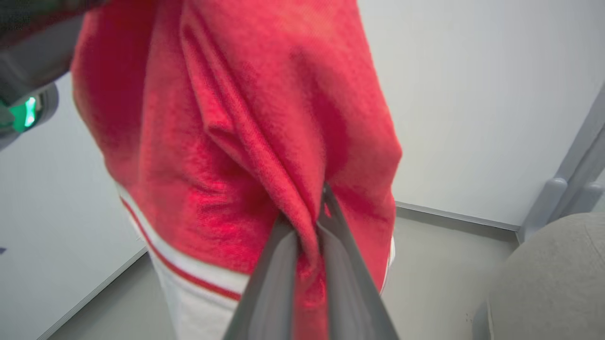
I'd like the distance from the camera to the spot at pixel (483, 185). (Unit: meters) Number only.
0.562
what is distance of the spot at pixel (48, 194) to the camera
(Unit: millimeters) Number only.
432
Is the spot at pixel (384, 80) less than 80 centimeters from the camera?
Yes
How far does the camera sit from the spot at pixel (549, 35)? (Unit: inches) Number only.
15.0
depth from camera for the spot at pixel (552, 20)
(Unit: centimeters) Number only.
36.8
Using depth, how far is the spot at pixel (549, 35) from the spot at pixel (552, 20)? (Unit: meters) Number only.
0.024
